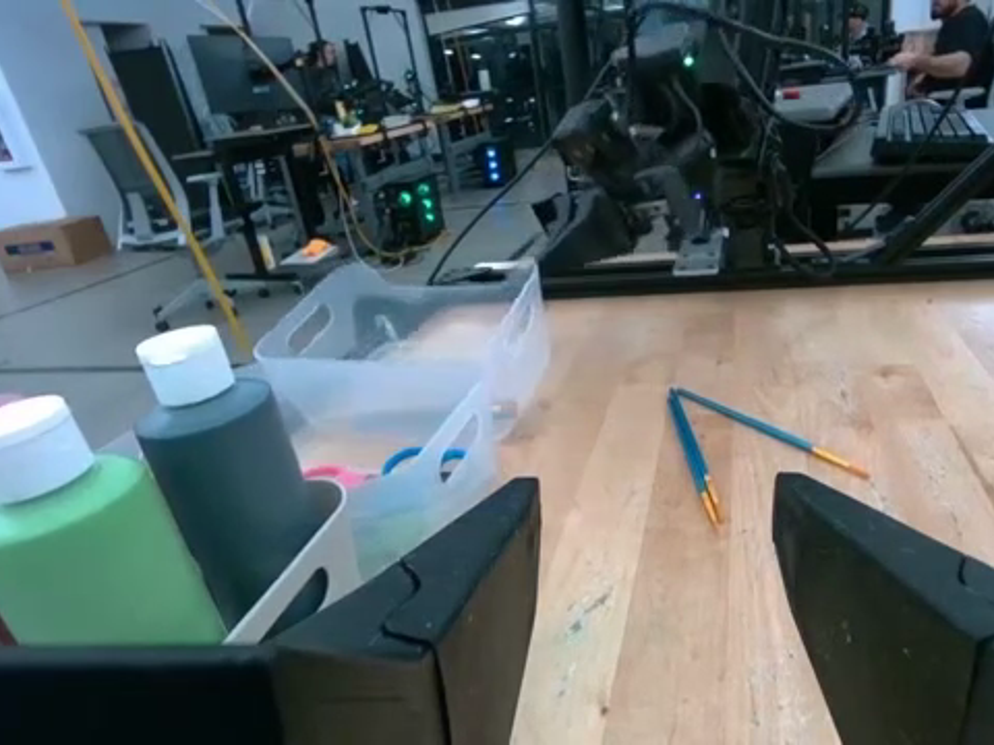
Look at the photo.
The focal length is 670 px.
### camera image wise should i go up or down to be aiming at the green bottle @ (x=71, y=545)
I'd say down.

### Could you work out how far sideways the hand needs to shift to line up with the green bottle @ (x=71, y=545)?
16.0 centimeters left, roughly.

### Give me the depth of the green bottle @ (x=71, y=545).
The camera is 19.2 centimeters from the green bottle @ (x=71, y=545).

